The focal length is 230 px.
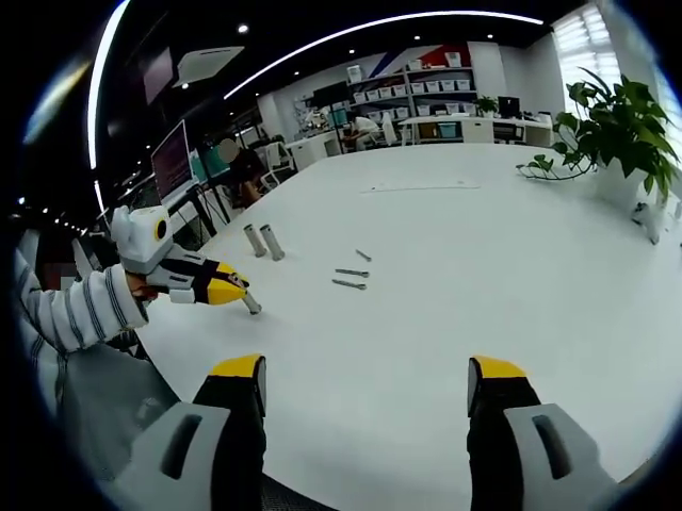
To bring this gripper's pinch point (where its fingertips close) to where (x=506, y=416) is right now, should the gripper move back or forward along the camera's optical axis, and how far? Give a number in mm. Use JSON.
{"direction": "back", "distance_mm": 77}

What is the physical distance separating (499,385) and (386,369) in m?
0.135

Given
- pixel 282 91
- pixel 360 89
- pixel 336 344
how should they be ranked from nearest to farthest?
1. pixel 336 344
2. pixel 360 89
3. pixel 282 91

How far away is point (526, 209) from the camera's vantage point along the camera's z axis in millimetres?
333

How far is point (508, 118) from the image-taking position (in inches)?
88.90

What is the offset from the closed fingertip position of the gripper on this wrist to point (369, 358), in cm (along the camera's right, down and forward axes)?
(1.0, 3.1, 7.7)

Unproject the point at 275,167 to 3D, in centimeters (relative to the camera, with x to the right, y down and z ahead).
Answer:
(-128.1, -150.1, 327.0)

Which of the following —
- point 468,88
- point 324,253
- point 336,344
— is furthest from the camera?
point 468,88

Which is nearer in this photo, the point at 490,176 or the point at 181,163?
the point at 490,176

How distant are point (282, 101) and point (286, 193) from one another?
607.4 centimetres

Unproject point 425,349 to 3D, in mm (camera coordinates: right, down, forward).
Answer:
(66, 83, 194)

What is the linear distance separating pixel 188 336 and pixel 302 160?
3591 millimetres

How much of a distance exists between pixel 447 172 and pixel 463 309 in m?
0.466

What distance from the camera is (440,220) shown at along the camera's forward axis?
1.201 feet

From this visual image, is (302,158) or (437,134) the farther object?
(437,134)

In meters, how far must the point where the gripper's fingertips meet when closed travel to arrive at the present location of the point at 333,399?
0.083

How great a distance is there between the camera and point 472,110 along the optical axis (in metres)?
3.543

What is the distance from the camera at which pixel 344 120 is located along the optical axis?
345.5 centimetres

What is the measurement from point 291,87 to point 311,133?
222.6 cm

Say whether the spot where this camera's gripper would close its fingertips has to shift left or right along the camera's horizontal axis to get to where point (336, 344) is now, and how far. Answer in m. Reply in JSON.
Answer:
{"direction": "left", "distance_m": 0.024}

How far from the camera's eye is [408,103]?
4089 millimetres

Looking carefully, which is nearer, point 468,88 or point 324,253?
point 324,253

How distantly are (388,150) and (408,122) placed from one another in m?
2.180

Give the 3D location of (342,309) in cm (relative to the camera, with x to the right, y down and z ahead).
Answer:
(-1.5, 5.7, 26.2)

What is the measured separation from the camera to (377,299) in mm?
261

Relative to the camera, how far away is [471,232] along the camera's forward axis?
1.046 feet

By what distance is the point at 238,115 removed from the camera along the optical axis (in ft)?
15.043
